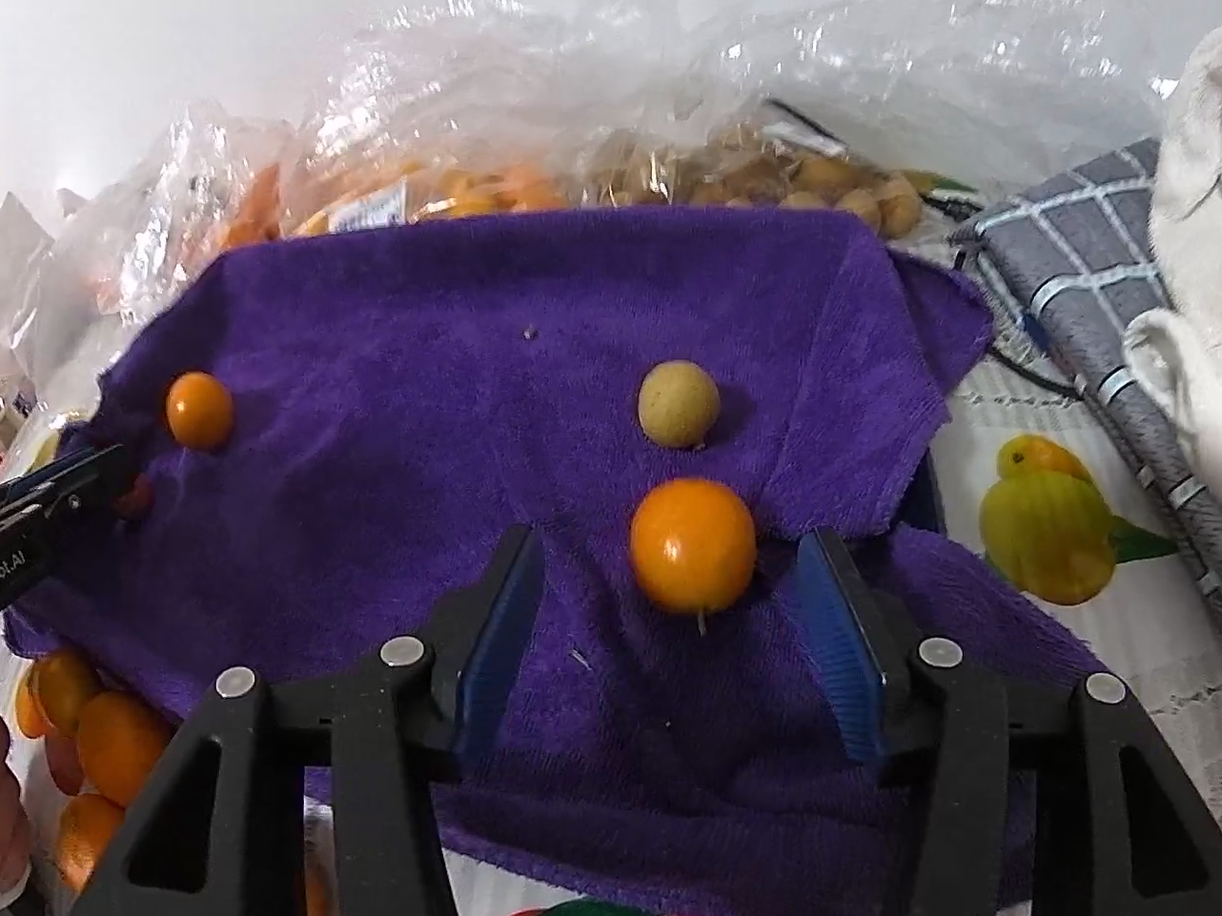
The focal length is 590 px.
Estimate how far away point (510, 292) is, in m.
0.233
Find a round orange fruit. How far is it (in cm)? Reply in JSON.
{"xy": [691, 545], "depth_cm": 12.8}
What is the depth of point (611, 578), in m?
0.148
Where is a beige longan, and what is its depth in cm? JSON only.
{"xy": [678, 402], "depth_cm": 16.7}
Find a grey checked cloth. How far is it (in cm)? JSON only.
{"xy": [1127, 331], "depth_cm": 14.9}
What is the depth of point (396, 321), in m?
0.236
